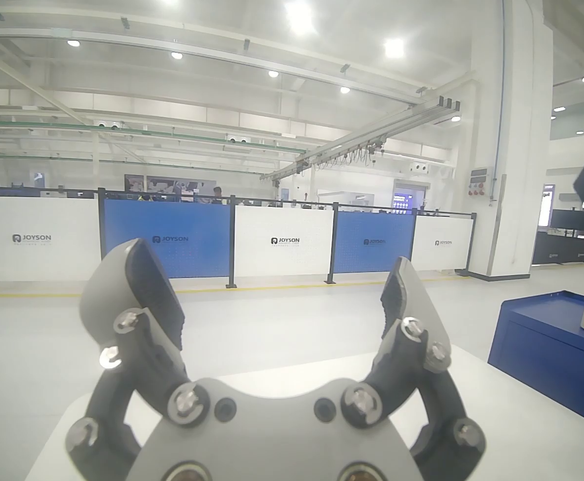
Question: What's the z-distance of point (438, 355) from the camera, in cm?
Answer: 8 centimetres.

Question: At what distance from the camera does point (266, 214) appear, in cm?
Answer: 309 centimetres or so.

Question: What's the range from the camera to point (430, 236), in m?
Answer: Around 4.02 metres.

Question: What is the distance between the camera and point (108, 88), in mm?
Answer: About 4185 millimetres.

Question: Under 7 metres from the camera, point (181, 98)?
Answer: Yes.

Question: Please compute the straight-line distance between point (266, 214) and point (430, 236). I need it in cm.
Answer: Somewhere around 283 centimetres.

